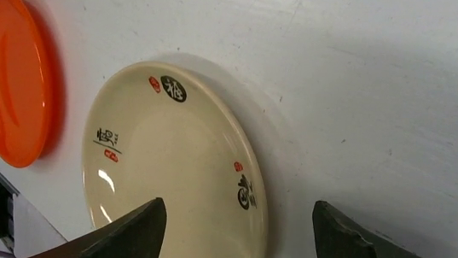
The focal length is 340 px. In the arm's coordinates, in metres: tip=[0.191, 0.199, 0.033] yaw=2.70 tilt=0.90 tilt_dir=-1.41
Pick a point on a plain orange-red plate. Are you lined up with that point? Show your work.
Plain orange-red plate: pixel (14, 71)
Going straight down, the gripper lands at: (253, 202)
Gap right in the picture ≈ -0.260 m
Gap up in the picture ≈ 0.076 m
Picture right, in the arm's axes = (cos(yaw), sin(yaw)) = (cos(2.70), sin(2.70)) = (-0.904, 0.427)
Picture up, in the arm's axes = (-sin(yaw), cos(yaw)) = (-0.427, -0.904)
Move = gap right × picture right + gap up × picture up = -0.260 × (-0.904, 0.427) + 0.076 × (-0.427, -0.904) = (0.203, -0.180) m
New position = tip + move = (0.191, 0.199) + (0.203, -0.180) = (0.394, 0.019) m
Length of the move = √(0.203² + (-0.180)²) = 0.271 m
Lined up (within 0.02 m)? 0.271 ≥ 0.02, so no
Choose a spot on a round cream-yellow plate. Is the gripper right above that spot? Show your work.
Round cream-yellow plate: pixel (168, 183)
Going straight down, the gripper lands at: (253, 202)
Gap right in the picture ≈ -0.066 m
Gap up in the picture ≈ 0.000 m
Picture right, in the arm's axes = (cos(yaw), sin(yaw)) = (cos(2.70), sin(2.70)) = (-0.904, 0.427)
Picture up, in the arm's axes = (-sin(yaw), cos(yaw)) = (-0.427, -0.904)
Move = gap right × picture right + gap up × picture up = -0.066 × (-0.904, 0.427) + 0.000 × (-0.427, -0.904) = (0.060, -0.028) m
New position = tip + move = (0.191, 0.199) + (0.060, -0.028) = (0.251, 0.171) m
Length of the move = √(0.060² + (-0.028)²) = 0.066 m
Lined up (within 0.02 m)? 0.066 ≥ 0.02, so no
